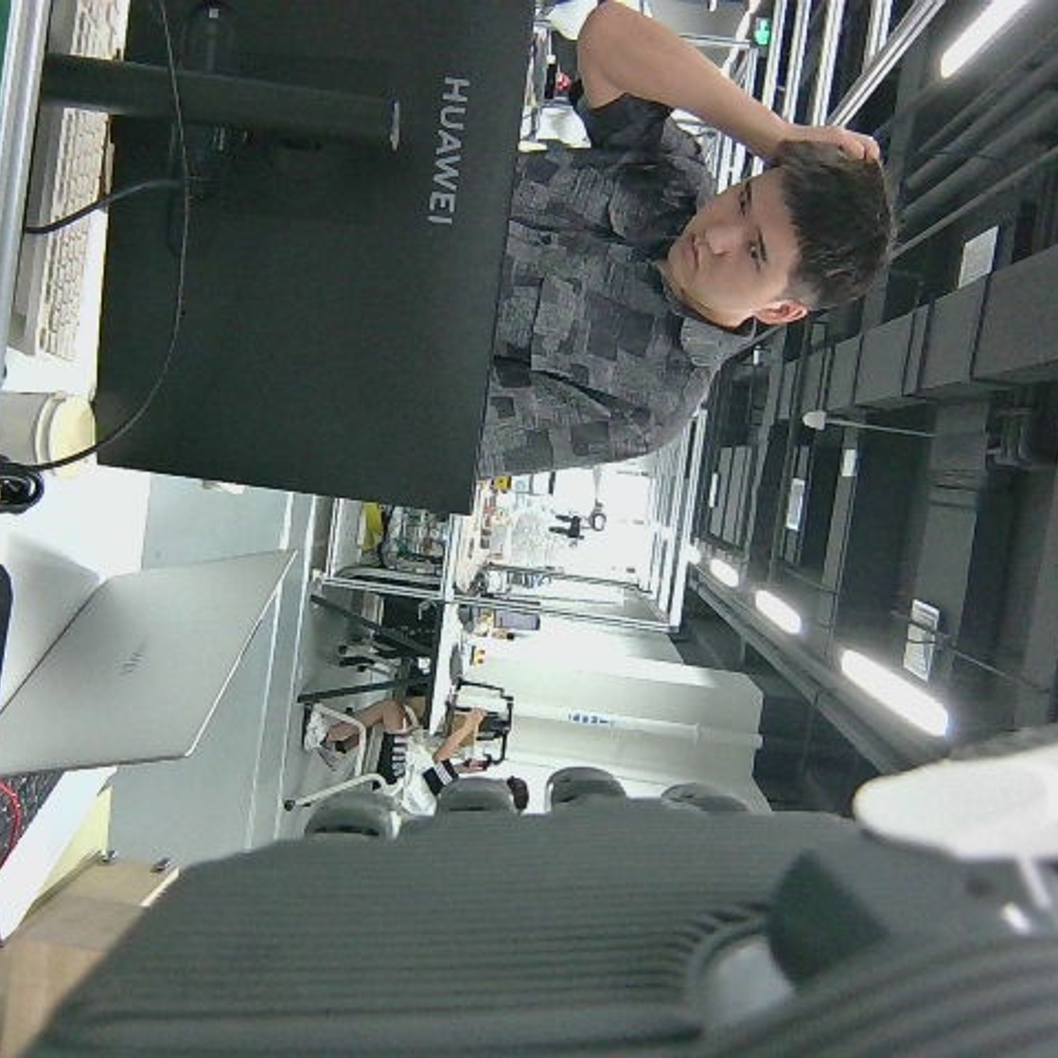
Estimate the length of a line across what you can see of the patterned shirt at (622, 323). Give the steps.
Real size ~ 38.9 cm
Edges: (605, 461), (650, 103)
Size in the image = sqrt((650 - 605)**2 + (461 - 103)**2) = 361 px
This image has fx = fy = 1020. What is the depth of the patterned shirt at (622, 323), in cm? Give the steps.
Depth = focal length * real size / size in the image = 1020 * 38.9 / 361 = 109.9 cm
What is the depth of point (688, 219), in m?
1.100
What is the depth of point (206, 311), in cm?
79.1
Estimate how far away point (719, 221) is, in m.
1.033
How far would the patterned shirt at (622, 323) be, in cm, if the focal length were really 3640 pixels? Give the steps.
Depth = focal length * real size / size in the image = 3640 * 38.9 / 361 = 392.2 cm
